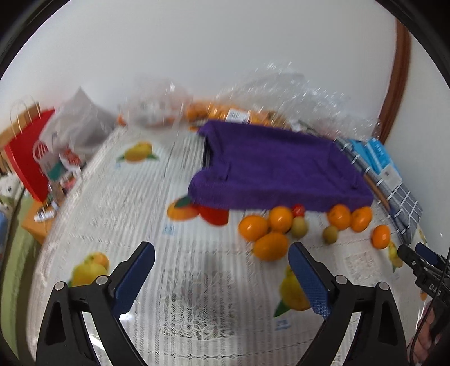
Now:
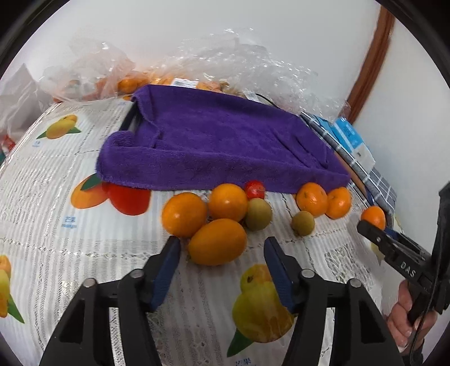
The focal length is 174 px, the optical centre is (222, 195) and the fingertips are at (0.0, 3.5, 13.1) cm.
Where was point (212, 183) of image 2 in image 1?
[270, 205]
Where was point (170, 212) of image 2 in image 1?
[244, 226]
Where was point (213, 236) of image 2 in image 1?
[271, 240]
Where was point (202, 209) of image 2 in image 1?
[264, 223]
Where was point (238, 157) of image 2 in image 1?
[288, 188]
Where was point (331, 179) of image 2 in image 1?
[355, 201]
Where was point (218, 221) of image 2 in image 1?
[273, 233]
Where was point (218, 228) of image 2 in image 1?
[274, 236]
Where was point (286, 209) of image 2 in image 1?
[319, 223]
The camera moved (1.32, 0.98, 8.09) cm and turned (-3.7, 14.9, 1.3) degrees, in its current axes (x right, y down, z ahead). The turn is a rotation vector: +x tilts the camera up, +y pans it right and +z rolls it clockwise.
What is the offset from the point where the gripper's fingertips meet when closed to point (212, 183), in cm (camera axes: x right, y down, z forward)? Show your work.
Same point in image 1: (270, 205)
Lens distortion: too large to triangulate
Estimated depth ≈ 16.1 cm
Right of the camera = (x - centre x) · depth / focal length = (212 - 222) · 16.1 / 174 = -0.9 cm
Down from the camera = (y - centre y) · depth / focal length = (183 - 195) · 16.1 / 174 = -1.1 cm
Offset = (right, down, depth) - fingertips = (-0.9, -1.1, 16.1) - (0.0, 3.5, 13.1) = (-0.9, -4.6, 3.0) cm
Between the fingers? no
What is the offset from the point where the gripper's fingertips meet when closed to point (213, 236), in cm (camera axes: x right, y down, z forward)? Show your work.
Same point in image 1: (271, 240)
Lens distortion: too large to triangulate
Estimated depth ≈ 10.8 cm
Right of the camera = (x - centre x) · depth / focal length = (213 - 222) · 10.8 / 174 = -0.6 cm
Down from the camera = (y - centre y) · depth / focal length = (236 - 195) · 10.8 / 174 = 2.5 cm
Offset = (right, down, depth) - fingertips = (-0.6, 2.5, 10.8) - (0.0, 3.5, 13.1) = (-0.6, -1.0, -2.3) cm
Between the fingers? maybe
